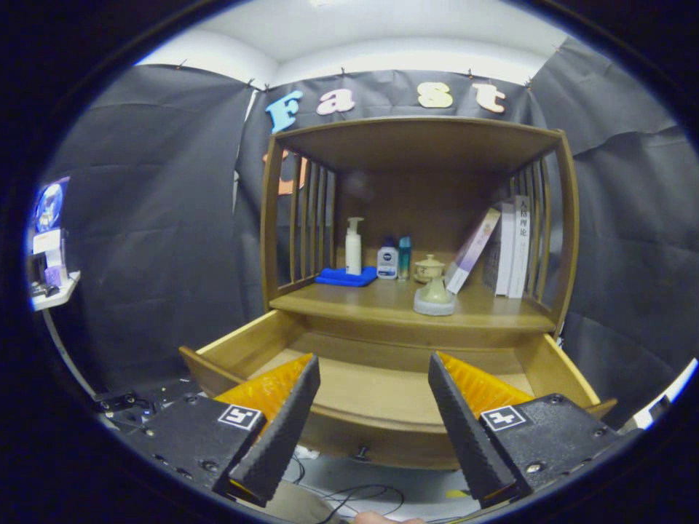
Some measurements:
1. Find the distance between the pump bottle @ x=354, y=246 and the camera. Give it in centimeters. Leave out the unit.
65.5
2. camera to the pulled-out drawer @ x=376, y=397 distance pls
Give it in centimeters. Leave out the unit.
31.0
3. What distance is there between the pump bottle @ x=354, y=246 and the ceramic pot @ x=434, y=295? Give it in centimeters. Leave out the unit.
32.9
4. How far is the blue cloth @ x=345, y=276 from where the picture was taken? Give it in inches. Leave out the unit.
23.8
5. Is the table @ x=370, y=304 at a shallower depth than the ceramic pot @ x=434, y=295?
no
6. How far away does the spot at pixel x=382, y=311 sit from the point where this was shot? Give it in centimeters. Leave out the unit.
40.3
